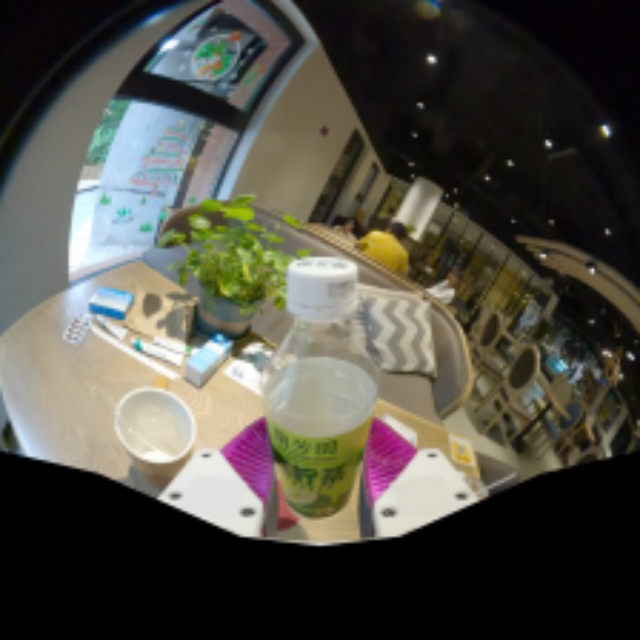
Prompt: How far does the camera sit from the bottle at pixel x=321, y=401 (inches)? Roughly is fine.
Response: About 4 in

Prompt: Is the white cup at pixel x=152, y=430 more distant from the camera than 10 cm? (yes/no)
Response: Yes

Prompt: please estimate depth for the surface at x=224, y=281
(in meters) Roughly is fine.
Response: About 0.42 m

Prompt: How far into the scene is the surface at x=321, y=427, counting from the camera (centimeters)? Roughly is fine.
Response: About 9 cm

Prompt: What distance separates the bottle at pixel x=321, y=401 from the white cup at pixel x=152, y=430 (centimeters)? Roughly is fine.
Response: About 26 cm

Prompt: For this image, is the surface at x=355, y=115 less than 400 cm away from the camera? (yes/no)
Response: Yes

